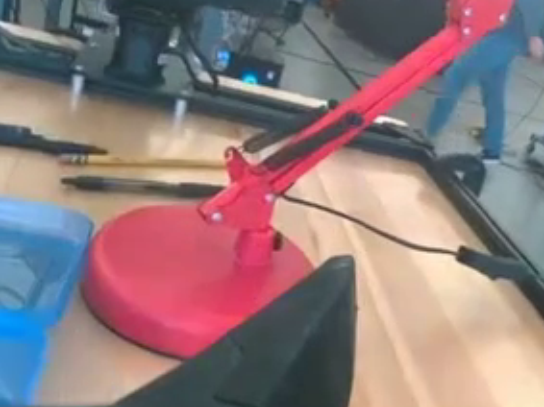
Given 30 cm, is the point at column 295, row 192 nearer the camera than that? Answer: no
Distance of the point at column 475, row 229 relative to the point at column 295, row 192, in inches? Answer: approx. 7.8 in
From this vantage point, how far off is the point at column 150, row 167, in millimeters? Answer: approx. 587 mm
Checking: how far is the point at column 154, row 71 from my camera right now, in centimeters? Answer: approx. 73.8 cm
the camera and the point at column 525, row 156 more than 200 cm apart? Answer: yes
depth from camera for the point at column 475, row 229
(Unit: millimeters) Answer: approx. 642 mm
